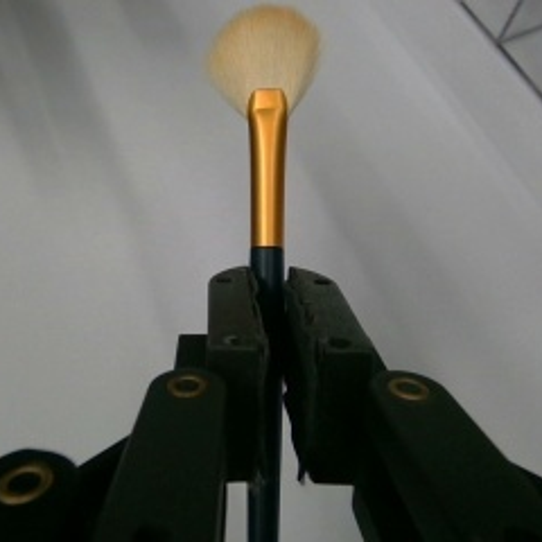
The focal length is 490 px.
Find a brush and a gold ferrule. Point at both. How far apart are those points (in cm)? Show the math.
Brush: at (263, 53), depth ≈ 8.7 cm
Gold ferrule: at (267, 100), depth ≈ 8.6 cm
Offset in the image plane ≈ 0.9 cm
Depth offset = 8.7 - 8.6 = 0.1 cm
Straight-line distance = √(offset in the image plane² + depth offset²) = √(0.9² + 0.1²) = 0.9 cm
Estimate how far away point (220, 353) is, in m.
0.072
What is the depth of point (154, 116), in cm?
23.1
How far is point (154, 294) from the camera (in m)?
0.199
